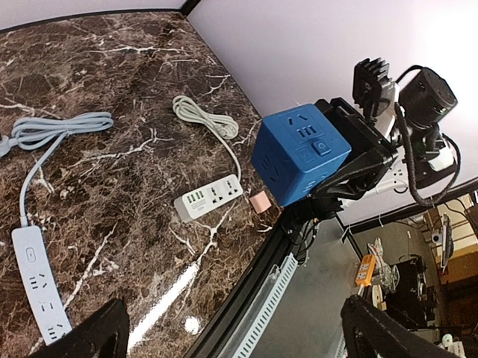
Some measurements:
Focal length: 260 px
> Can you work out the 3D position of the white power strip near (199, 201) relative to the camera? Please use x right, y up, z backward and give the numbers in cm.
-6.1, -4.1, -47.3
